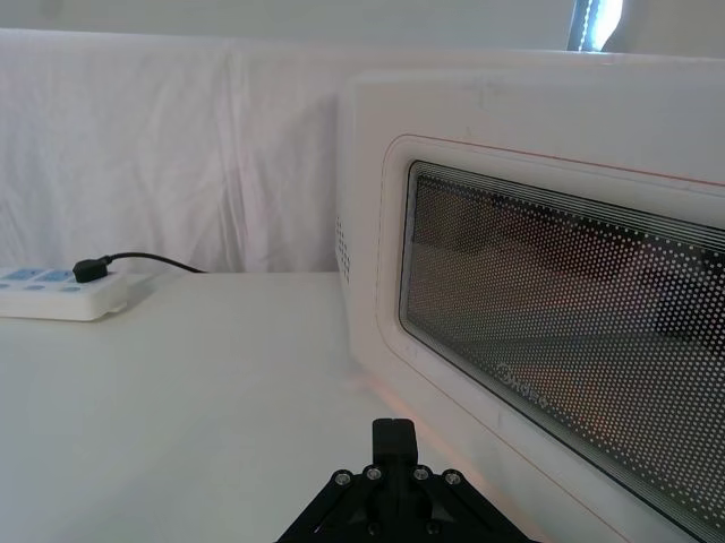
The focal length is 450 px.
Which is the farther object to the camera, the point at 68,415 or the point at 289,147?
the point at 289,147

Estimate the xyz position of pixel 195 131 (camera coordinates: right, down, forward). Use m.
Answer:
(-0.232, -0.190, 0.608)

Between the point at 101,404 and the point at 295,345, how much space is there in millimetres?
170

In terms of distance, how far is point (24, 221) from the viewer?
62.7cm

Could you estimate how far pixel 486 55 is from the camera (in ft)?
2.033

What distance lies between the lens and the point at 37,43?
0.557m

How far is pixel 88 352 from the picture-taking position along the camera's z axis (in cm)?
42.2

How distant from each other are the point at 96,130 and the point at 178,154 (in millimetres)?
107

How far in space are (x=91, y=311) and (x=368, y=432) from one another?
1.086 feet

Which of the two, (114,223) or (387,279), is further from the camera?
(114,223)

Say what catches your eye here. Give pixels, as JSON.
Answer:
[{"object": "door", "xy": [544, 341]}]

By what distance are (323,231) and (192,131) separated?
8.92 inches

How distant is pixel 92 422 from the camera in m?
0.334

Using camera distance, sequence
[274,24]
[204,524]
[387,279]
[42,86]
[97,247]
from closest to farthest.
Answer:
[204,524] → [387,279] → [42,86] → [97,247] → [274,24]

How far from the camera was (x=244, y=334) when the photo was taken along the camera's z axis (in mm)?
464

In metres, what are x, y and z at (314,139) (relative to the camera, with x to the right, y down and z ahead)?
(-0.073, -0.185, 0.629)

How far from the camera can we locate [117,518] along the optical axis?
0.259 metres

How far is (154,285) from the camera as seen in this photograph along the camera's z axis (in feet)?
1.863
